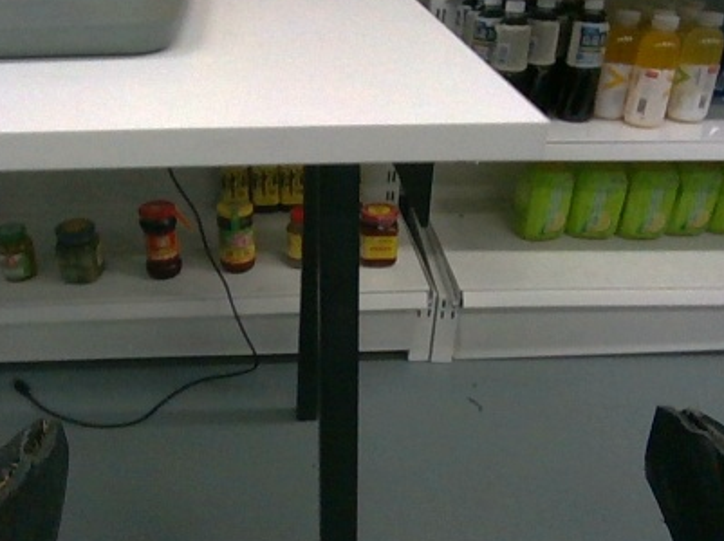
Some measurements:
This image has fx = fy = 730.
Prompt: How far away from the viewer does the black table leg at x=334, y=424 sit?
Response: Its depth is about 0.70 meters.

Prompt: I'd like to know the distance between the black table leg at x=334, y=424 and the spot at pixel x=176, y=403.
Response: I'd say 0.67 meters.

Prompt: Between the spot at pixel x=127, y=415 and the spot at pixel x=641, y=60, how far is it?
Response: Roughly 1.09 meters in a straight line.

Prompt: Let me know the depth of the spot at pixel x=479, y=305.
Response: Around 1.34 meters.

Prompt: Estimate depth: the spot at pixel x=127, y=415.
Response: It's about 1.24 meters away.

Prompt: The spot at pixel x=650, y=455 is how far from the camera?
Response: It's 0.11 meters away.

